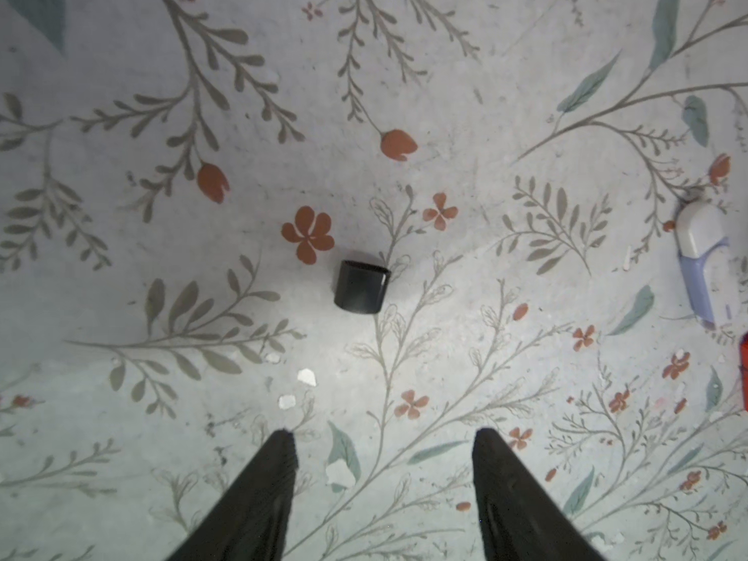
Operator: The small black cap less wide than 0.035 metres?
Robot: Yes.
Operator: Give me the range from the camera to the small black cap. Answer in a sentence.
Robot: The distance from the camera to the small black cap comes out to 0.117 metres.
